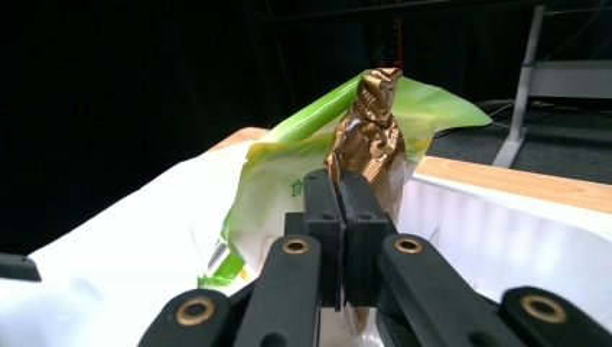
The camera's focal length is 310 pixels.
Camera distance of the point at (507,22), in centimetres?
156.7cm.

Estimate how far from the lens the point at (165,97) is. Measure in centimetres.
120.7cm.

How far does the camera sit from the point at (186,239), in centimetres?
35.6cm.

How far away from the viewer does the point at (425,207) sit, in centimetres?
22.3cm.

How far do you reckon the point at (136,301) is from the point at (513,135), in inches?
65.3in.

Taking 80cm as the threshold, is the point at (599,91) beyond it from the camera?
Yep.

